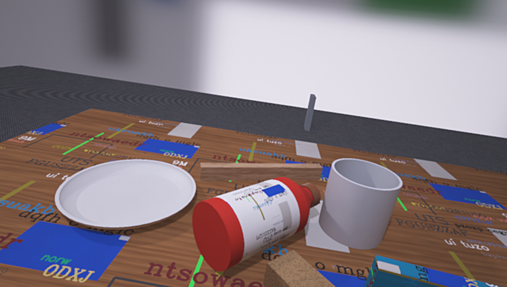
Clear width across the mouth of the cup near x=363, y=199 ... 2.9 in
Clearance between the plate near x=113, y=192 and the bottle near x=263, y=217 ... 1.5 in
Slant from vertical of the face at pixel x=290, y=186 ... 75°
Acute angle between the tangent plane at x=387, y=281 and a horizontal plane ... 90°
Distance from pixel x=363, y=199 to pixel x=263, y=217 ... 4.5 in
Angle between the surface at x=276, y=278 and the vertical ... 0°
